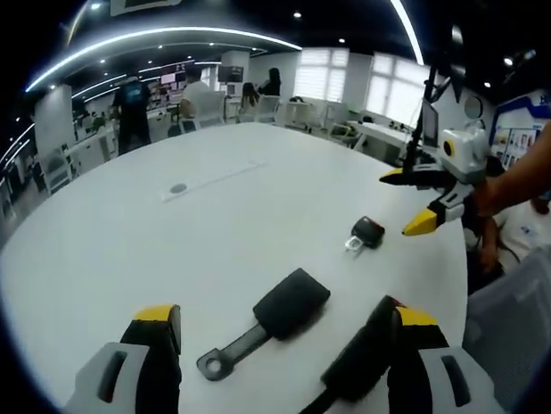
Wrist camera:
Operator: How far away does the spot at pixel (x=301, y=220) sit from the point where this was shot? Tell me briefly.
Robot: It's roughly 32.5 centimeters from the lens.
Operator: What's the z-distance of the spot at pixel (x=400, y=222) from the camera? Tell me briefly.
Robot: It's about 34.6 centimeters away.
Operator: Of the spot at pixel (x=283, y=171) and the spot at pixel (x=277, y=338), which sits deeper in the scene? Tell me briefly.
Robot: The spot at pixel (x=283, y=171), it's more distant.
